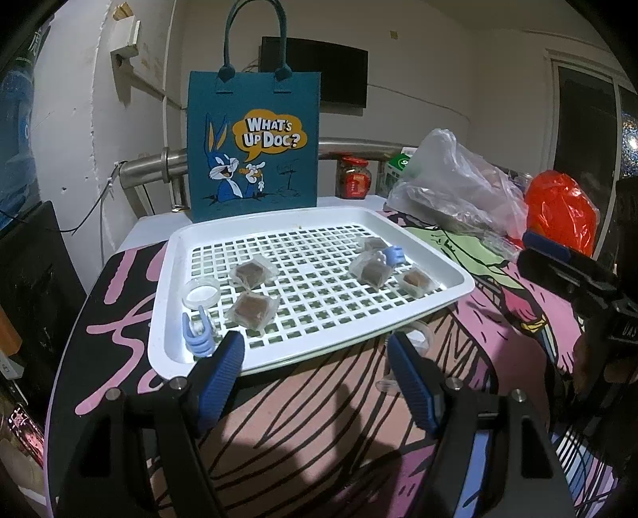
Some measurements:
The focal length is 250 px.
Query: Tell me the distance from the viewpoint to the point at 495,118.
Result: about 1.560 metres
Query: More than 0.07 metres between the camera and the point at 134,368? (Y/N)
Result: Y
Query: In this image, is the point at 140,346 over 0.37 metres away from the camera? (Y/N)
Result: N
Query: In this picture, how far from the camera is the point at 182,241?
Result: about 0.301 metres
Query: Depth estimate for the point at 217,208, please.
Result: about 0.439 metres
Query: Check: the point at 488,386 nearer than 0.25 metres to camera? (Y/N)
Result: Y
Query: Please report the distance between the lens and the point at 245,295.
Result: about 0.207 metres
